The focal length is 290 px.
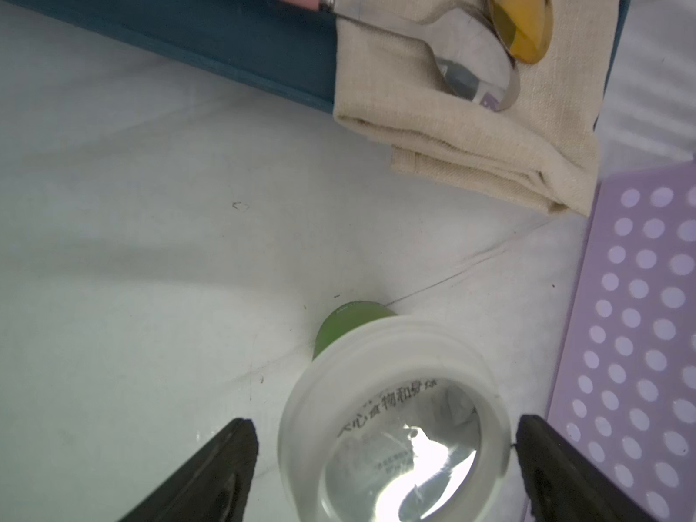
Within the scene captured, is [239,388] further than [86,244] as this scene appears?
Yes

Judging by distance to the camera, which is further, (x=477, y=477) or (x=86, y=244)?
(x=86, y=244)

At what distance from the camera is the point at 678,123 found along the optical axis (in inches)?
6.59

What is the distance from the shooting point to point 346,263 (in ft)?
0.474

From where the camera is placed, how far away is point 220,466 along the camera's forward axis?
0.266 ft

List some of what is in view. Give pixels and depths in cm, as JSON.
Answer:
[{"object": "dark blue tray", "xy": [239, 49], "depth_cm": 11.6}]

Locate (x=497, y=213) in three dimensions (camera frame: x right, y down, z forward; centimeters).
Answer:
(8.3, -2.5, 15.4)

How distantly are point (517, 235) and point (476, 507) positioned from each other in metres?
0.125

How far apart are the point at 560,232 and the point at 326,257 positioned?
0.140 metres

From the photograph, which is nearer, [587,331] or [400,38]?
[400,38]

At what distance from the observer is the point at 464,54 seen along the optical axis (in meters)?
0.119

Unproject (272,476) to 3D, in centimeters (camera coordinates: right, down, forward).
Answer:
(-3.8, 10.5, 15.7)

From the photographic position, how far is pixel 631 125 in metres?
0.161

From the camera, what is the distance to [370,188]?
0.459 feet

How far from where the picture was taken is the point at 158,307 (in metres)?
0.133

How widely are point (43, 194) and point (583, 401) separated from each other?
265mm

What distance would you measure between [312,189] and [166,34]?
71 mm

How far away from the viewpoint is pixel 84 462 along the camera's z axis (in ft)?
0.455
